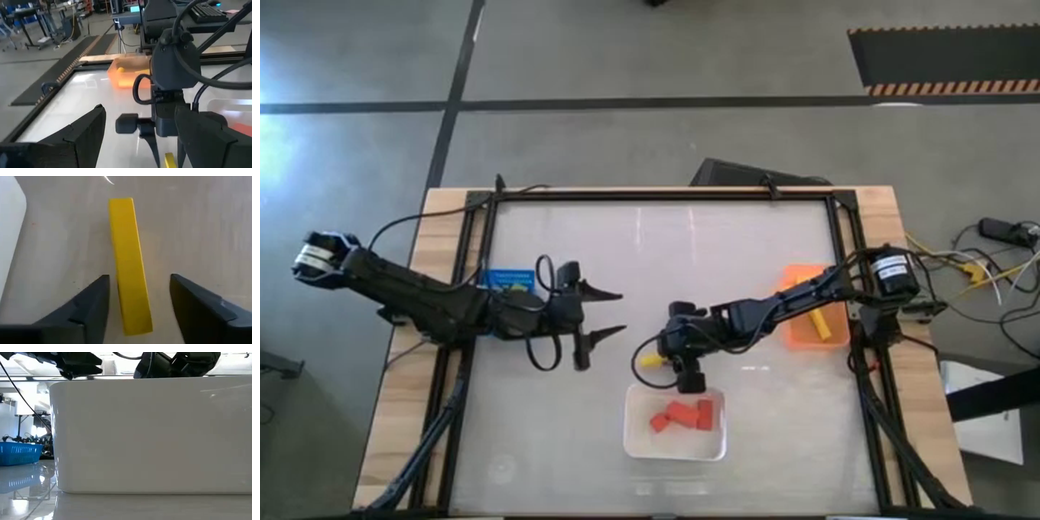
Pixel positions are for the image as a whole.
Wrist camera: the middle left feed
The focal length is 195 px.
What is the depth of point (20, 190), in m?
0.125
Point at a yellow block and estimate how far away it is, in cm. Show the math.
Location: (130, 283)
Edge pixels: (121, 198), (138, 334)
Apparent span = sqrt((138 - 121)^2 + (334 - 198)^2) = 137 px
True span ≈ 7.1 cm
Distance from the camera = focal length * true span / apparent span = 195 * 7.1 / 137 = 10.1 cm
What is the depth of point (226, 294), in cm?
12.2
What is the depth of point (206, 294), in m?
0.079
